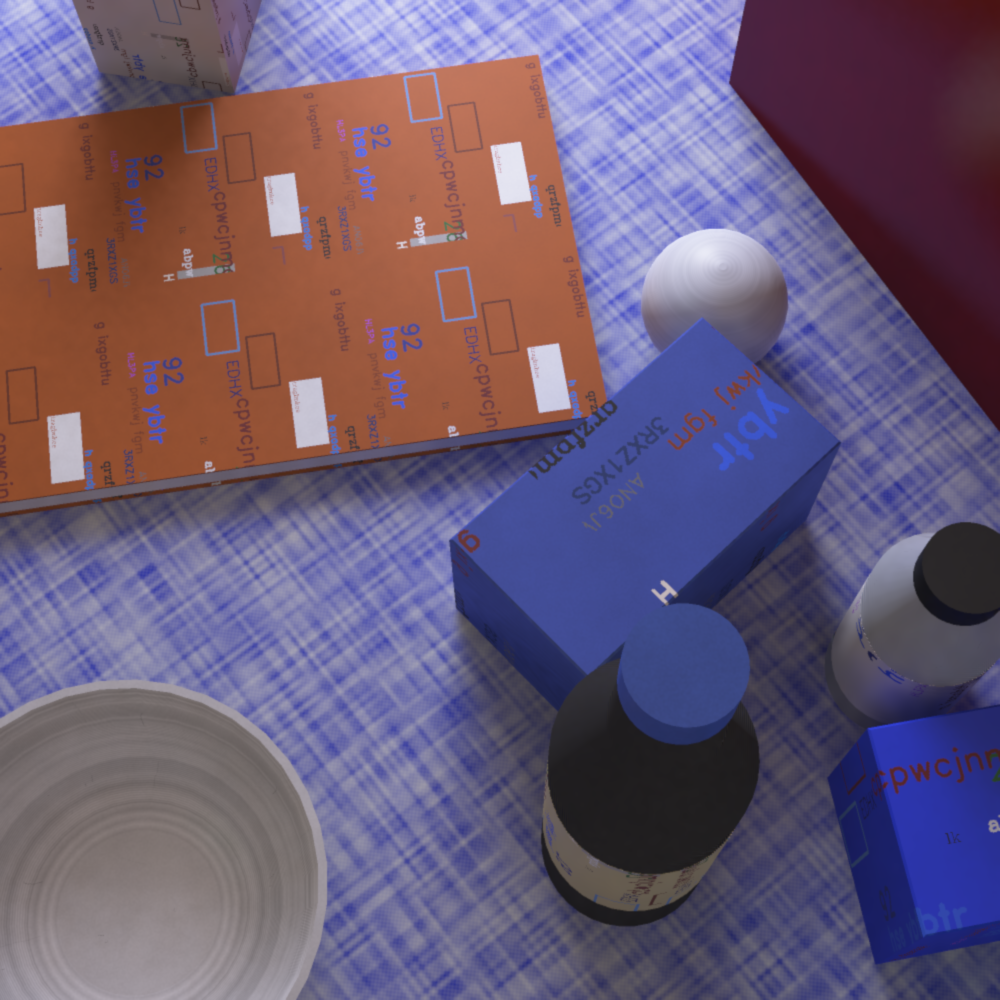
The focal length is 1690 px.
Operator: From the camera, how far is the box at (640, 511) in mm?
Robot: Around 575 millimeters
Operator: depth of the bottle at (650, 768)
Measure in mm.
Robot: Around 432 millimeters
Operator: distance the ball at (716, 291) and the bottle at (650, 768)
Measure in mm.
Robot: Around 250 millimeters
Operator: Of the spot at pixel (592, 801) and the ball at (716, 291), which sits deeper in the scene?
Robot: The ball at (716, 291)
